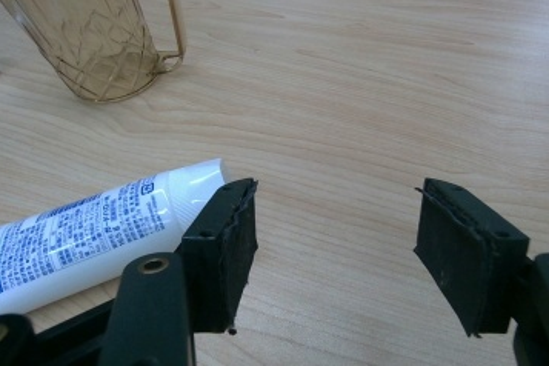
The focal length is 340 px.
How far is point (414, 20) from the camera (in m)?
0.315
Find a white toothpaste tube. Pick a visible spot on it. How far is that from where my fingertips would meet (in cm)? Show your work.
Where the fingertips would meet: pixel (336, 200), depth ≈ 11.2 cm
White toothpaste tube: pixel (60, 251), depth ≈ 14.2 cm
Ahead = object depth - fingertip depth = 14.2 - 11.2 = 3.0 cm
Right of the fingertips ≈ -11.6 cm
Down from the fingertips ≈ 2.4 cm
Straight-line distance = √(ahead² + right² + down²) = √(3.0² + (-11.6)² + 2.4²) = 12.2 cm
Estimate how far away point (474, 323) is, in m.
0.075
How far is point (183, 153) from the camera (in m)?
0.217
